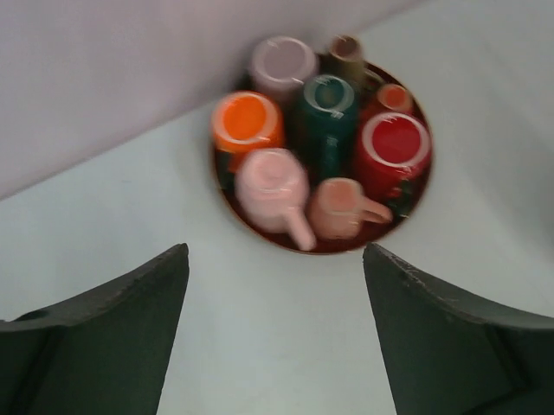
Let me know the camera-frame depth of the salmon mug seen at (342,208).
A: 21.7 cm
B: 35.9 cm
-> B
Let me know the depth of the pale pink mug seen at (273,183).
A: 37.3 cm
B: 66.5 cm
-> A
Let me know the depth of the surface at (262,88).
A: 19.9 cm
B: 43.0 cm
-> B
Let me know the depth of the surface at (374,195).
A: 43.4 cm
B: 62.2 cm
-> A
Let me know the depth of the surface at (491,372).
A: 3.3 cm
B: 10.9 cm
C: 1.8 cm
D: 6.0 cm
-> D
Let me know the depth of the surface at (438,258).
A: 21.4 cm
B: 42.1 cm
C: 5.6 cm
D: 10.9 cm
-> B
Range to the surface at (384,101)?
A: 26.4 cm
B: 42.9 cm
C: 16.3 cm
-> B
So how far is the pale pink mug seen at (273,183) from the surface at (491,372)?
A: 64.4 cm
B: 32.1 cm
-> B
